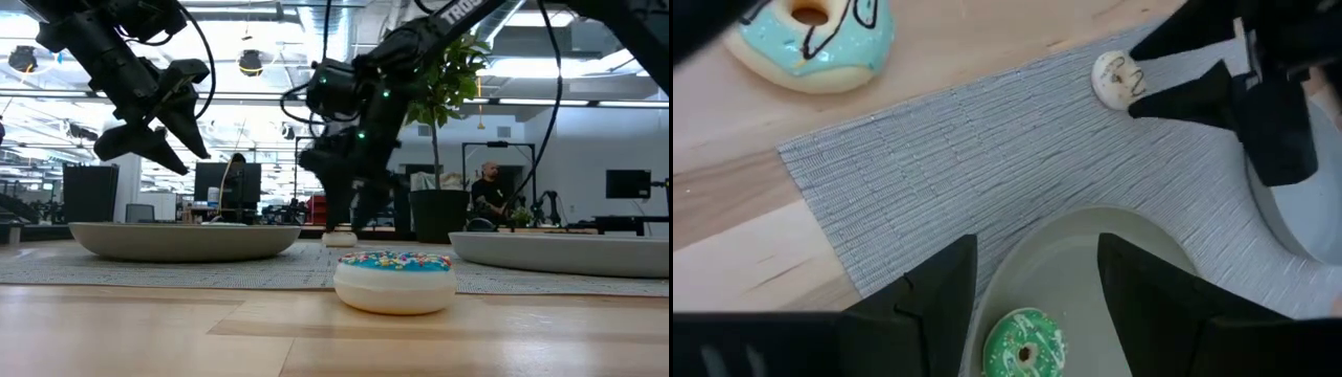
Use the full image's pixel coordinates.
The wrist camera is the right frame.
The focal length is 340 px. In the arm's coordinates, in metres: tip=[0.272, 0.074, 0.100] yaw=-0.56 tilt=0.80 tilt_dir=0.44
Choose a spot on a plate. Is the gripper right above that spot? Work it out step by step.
Plate: at (1084, 319)
Spot straight below the gripper: (942, 271)
Gap right in the image ~ 0.096 m
Gap up in the image ~ -0.028 m
Image right, in the arm's axes = (cos(yaw), sin(yaw)) = (cos(-0.56), sin(-0.56)) = (0.847, -0.531)
Image up, in the arm's axes = (-sin(yaw), cos(yaw)) = (0.531, 0.847)
Move = gap right * image right + gap up * image up = 0.096 * (0.847, -0.531) + (-0.028) * (0.531, 0.847) = (0.066, -0.075) m
Goal = tip + move = (0.272, 0.074) + (0.066, -0.075) = (0.338, -0.001) m
Distance to move = sqrt(0.066**2 + (-0.075)**2) = 0.100 m
Lined up (within 0.02 m)? 0.100 >= 0.02, so no
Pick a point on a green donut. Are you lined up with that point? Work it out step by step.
Green donut: at (1024, 346)
Spot straight below the gripper: (942, 271)
Gap right in the image ~ 0.042 m
Gap up in the image ~ -0.041 m
Image right, in the arm's axes = (cos(yaw), sin(yaw)) = (cos(-0.56), sin(-0.56)) = (0.847, -0.531)
Image up, in the arm's axes = (-sin(yaw), cos(yaw)) = (0.531, 0.847)
Move = gap right * image right + gap up * image up = 0.042 * (0.847, -0.531) + (-0.041) * (0.531, 0.847) = (0.014, -0.057) m
Goal = tip + move = (0.272, 0.074) + (0.014, -0.057) = (0.286, 0.017) m
Distance to move = sqrt(0.014**2 + (-0.057)**2) = 0.059 m
Lined up (within 0.02 m)? 0.059 >= 0.02, so no
